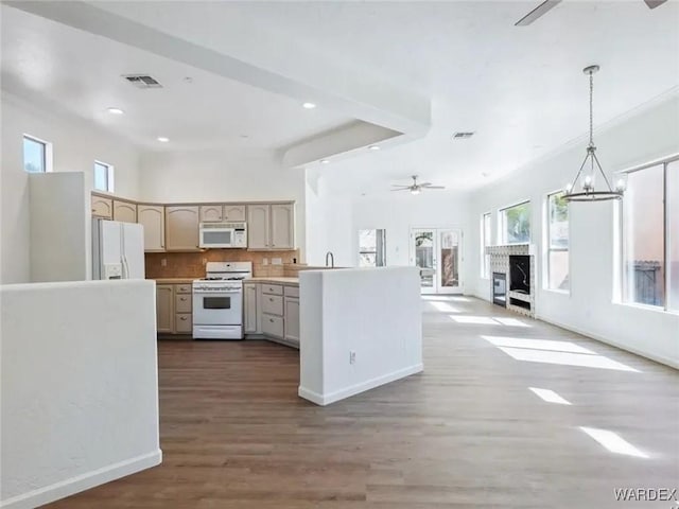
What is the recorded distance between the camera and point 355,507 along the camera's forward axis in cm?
199

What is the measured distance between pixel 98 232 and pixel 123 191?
1817 mm

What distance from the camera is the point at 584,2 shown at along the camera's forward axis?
104 inches

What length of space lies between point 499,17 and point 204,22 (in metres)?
2.06

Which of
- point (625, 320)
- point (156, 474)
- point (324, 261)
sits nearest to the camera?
point (156, 474)

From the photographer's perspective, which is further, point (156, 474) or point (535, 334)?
point (535, 334)

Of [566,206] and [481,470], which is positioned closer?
[481,470]

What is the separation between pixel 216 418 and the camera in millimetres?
3072

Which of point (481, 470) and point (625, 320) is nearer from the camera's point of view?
point (481, 470)

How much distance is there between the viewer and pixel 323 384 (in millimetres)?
3342

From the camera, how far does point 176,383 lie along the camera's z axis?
3945 millimetres

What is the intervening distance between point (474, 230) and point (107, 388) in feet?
35.8

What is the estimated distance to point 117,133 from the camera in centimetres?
557

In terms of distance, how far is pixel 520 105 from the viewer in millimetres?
4539

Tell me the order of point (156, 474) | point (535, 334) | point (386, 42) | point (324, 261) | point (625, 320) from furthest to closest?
point (324, 261) > point (535, 334) > point (625, 320) > point (386, 42) > point (156, 474)

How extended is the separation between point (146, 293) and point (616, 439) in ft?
10.7

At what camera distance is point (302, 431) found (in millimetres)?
2834

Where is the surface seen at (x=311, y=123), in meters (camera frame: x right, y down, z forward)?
(-0.38, -1.79, 5.30)

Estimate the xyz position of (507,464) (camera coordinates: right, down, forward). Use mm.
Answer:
(1023, 1281, 2363)

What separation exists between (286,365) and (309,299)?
1462 millimetres

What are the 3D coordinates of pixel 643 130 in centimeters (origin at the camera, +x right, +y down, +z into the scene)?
(365, -149, 467)

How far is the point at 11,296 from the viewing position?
1.93 metres

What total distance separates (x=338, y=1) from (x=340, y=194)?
8.20 metres
